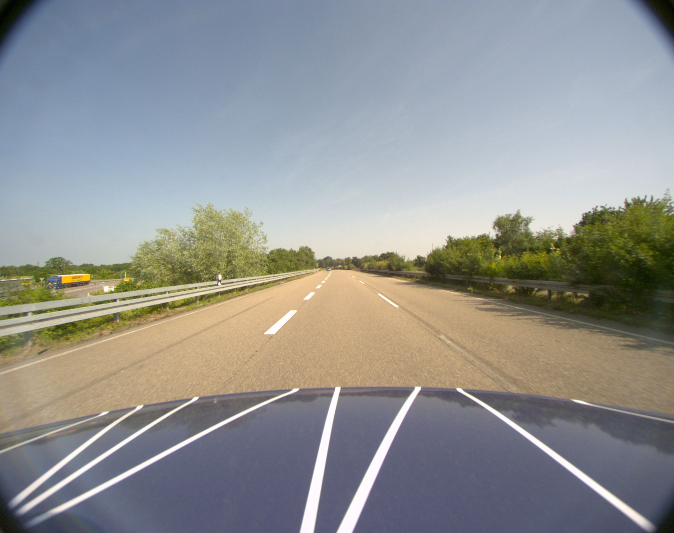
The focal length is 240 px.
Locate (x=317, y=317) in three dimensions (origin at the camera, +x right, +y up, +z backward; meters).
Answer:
(-0.68, -1.61, -7.85)

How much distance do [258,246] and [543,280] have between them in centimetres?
1965

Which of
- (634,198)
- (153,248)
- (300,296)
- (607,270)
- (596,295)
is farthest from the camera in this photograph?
(634,198)

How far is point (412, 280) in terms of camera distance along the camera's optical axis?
21.6 metres

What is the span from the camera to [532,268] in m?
9.05

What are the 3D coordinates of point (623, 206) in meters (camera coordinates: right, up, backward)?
(42.37, 9.24, -35.12)

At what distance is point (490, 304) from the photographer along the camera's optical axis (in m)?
9.03

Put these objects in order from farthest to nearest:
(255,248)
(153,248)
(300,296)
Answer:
(255,248), (153,248), (300,296)

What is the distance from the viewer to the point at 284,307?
401 inches

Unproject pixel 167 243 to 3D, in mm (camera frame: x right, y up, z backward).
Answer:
(-13262, 1955, -18364)

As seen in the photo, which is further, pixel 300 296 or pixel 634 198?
pixel 634 198

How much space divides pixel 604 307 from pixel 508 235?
41.9 meters

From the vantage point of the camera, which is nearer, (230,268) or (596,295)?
(596,295)

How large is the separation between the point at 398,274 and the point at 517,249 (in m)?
27.2

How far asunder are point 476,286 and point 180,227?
901 inches

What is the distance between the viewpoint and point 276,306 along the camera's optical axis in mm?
10418

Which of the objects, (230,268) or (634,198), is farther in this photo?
(634,198)

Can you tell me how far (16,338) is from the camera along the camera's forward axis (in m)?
4.69

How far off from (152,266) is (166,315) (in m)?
12.5

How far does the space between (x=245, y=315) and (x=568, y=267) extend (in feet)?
35.5

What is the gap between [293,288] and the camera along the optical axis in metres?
18.8

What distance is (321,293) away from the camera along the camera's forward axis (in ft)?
48.8

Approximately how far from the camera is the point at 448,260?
52.8 feet
